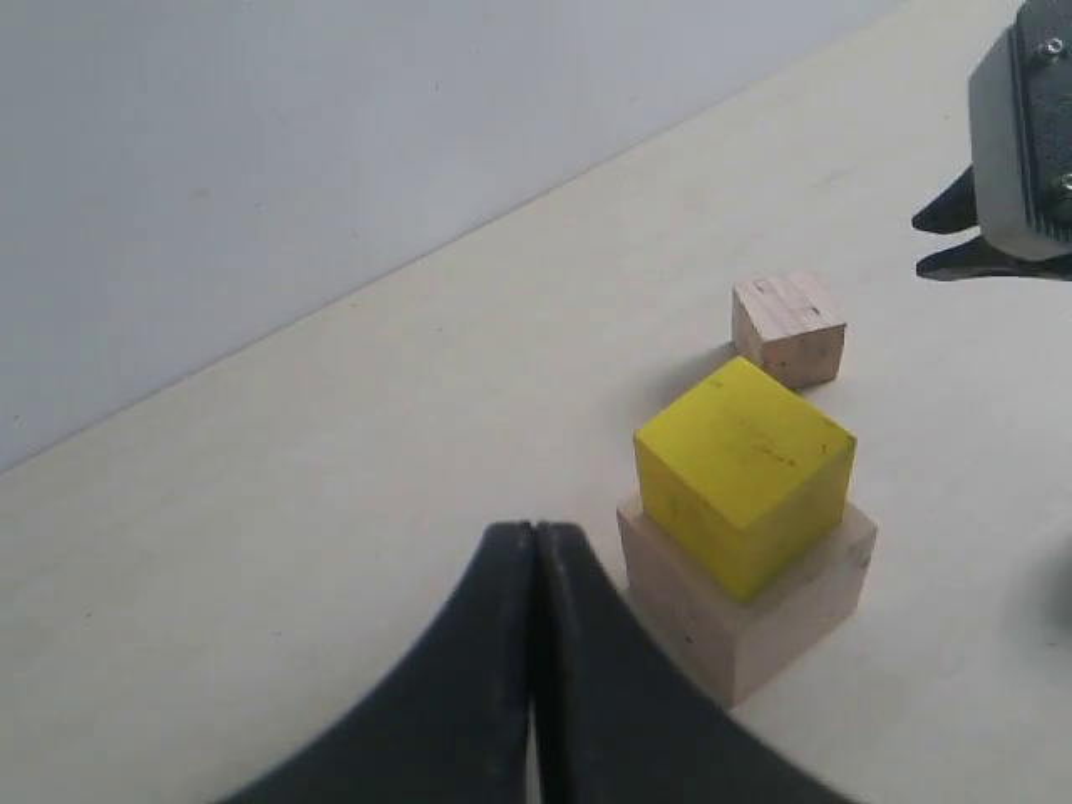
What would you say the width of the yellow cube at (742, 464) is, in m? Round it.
0.08 m, roughly.
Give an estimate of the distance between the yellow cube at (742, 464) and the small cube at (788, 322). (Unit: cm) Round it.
Somewhere around 18 cm.
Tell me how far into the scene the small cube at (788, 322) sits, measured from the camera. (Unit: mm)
About 470 mm from the camera.
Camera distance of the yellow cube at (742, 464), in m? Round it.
0.31 m or so.
